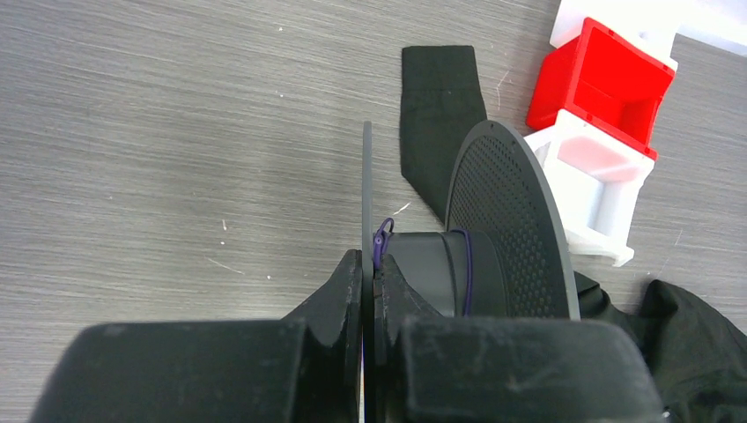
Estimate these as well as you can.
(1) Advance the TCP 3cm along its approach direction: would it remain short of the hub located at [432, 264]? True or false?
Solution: False.
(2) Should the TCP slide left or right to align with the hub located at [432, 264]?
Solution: right
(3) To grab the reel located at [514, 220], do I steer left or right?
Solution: The answer is right.
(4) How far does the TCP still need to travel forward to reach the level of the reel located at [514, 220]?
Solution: The reel located at [514, 220]: 13mm.
